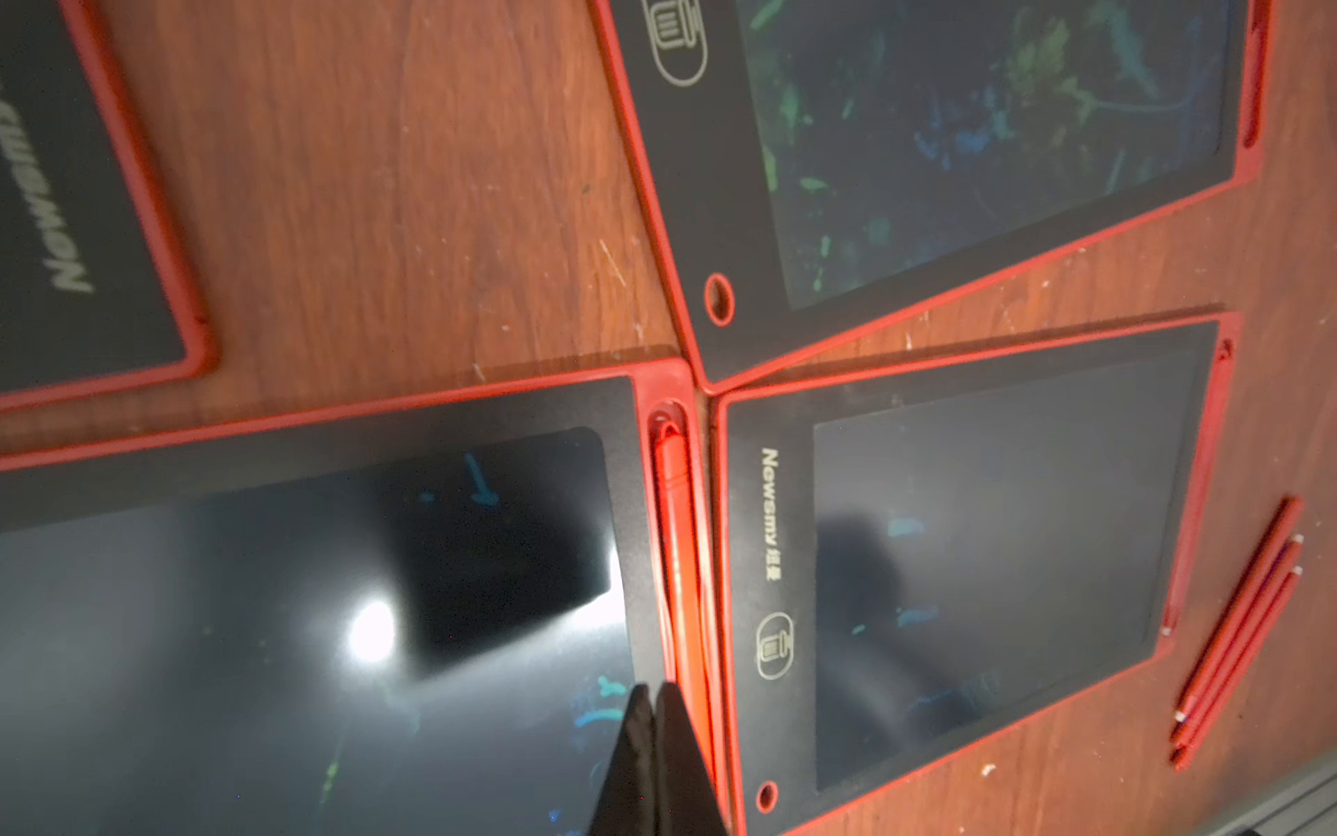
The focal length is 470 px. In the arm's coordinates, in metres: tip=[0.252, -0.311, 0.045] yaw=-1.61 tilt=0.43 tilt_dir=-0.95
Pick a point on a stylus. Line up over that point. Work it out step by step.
Stylus: at (676, 551)
Spot straight below the gripper: (625, 619)
Error right in the image ~ 0.012 m
Error up in the image ~ 0.016 m
Image right, in the arm's axes = (cos(yaw), sin(yaw)) = (cos(-1.61), sin(-1.61)) = (-0.039, -0.999)
Image up, in the arm's axes = (-sin(yaw), cos(yaw)) = (0.999, -0.039)
Move = error right * image right + error up * image up = 0.012 * (-0.039, -0.999) + 0.016 * (0.999, -0.039) = (0.016, -0.013) m
New position = tip + move = (0.252, -0.311) + (0.016, -0.013) = (0.268, -0.324) m
Distance to move = sqrt(0.016**2 + (-0.013)**2) = 0.021 m
Already lined up (within 0.02 m)? 0.021 >= 0.02, so no
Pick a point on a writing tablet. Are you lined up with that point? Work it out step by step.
Writing tablet: at (217, 651)
Spot straight below the gripper: (625, 619)
Error right in the image ~ -0.083 m
Error up in the image ~ 0.011 m (measured parallel to the ground, though from here the point appears below the landing spot)
Image right, in the arm's axes = (cos(yaw), sin(yaw)) = (cos(-1.61), sin(-1.61)) = (-0.039, -0.999)
Image up, in the arm's axes = (-sin(yaw), cos(yaw)) = (0.999, -0.039)
Move = error right * image right + error up * image up = -0.083 * (-0.039, -0.999) + 0.011 * (0.999, -0.039) = (0.014, 0.082) m
New position = tip + move = (0.252, -0.311) + (0.014, 0.082) = (0.266, -0.229) m
Distance to move = sqrt(0.014**2 + 0.082**2) = 0.083 m
Lined up (within 0.02 m)? 0.083 >= 0.02, so no
